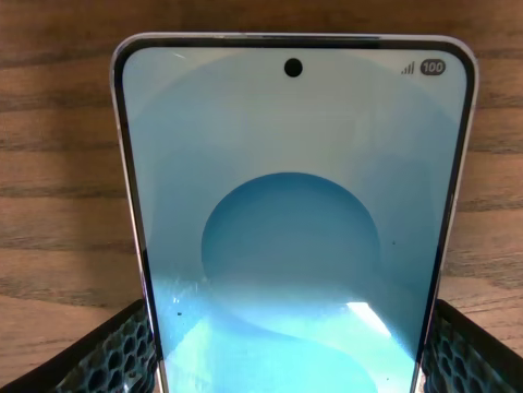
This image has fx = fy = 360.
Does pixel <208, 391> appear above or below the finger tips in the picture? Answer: Below.
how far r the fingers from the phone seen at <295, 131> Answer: 5.3 centimeters.
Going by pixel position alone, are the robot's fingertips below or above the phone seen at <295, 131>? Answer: Below.
